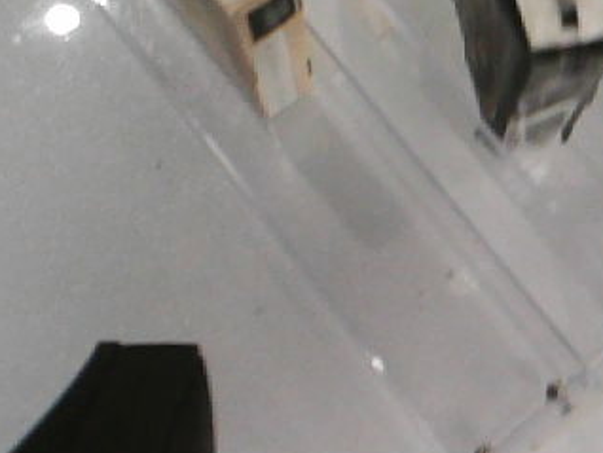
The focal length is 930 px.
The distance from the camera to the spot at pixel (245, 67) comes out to 12.2in.
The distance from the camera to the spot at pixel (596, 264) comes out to 13.0in.
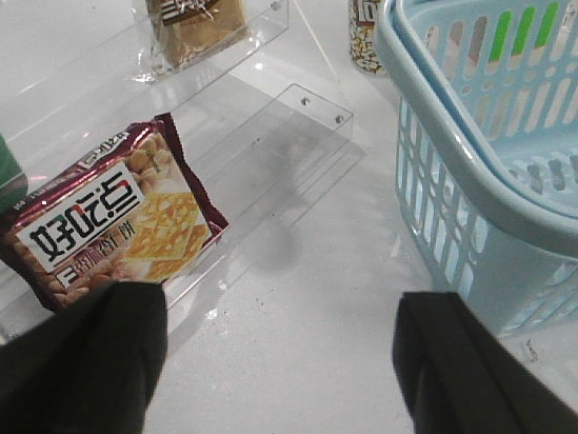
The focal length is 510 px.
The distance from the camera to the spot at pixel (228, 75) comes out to 23.5in.
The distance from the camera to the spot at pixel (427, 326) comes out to 3.9in.
